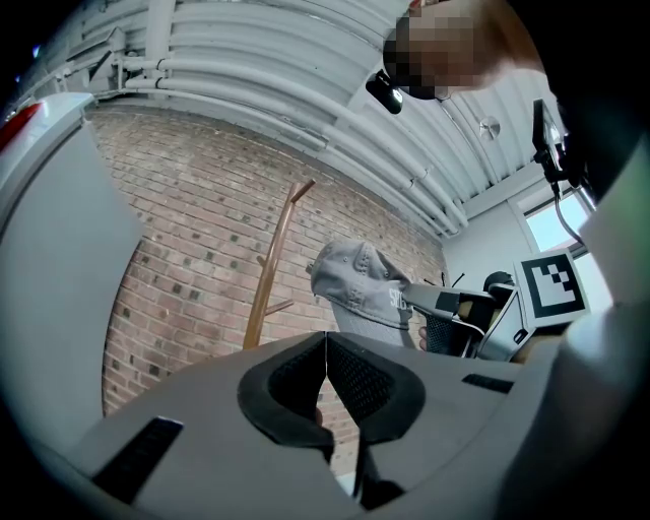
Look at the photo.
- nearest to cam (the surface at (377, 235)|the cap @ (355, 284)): the cap @ (355, 284)
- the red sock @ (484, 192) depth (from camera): red sock not found
